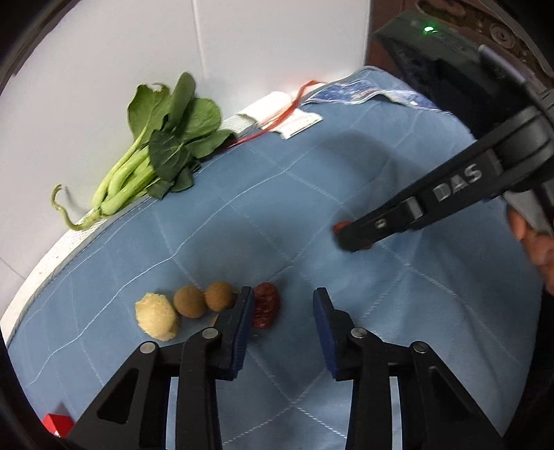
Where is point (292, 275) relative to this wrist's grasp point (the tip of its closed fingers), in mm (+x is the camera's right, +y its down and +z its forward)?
(7, -9, 11)

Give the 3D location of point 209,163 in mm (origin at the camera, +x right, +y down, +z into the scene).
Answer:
(-77, -79, 207)

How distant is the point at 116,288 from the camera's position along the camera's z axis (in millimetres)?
133

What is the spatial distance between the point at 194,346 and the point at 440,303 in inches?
6.21

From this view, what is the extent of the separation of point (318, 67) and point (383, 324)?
1.284 feet

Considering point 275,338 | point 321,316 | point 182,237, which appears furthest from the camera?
point 182,237

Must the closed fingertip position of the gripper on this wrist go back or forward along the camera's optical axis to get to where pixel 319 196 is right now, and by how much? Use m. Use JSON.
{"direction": "forward", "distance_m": 0.045}

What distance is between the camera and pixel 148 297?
116 millimetres

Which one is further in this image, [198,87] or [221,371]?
[198,87]

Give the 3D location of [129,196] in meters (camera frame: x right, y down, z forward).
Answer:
(-0.155, -0.042, 0.174)

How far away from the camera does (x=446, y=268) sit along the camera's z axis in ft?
0.434

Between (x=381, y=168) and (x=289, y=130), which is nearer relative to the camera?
(x=381, y=168)

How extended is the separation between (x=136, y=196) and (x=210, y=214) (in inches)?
3.76

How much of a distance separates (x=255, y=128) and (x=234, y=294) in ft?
0.656

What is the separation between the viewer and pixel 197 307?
120mm

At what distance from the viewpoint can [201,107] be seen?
0.599 feet

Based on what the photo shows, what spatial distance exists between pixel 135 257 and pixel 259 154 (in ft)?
0.512

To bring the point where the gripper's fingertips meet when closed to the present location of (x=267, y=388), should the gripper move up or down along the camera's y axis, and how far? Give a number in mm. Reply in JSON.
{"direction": "down", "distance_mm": 56}

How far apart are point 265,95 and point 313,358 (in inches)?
12.80

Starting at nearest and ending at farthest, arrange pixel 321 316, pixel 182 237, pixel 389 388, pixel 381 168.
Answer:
1. pixel 389 388
2. pixel 321 316
3. pixel 182 237
4. pixel 381 168

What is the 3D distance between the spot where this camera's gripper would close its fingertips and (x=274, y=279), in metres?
0.012

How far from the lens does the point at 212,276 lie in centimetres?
14.2

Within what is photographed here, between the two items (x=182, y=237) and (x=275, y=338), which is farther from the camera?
(x=182, y=237)

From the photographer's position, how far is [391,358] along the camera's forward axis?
0.064m

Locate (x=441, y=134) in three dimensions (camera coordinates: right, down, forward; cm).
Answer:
(24.4, -15.8, 22.8)

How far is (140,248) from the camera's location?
15.4cm

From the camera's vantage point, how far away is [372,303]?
0.127 m
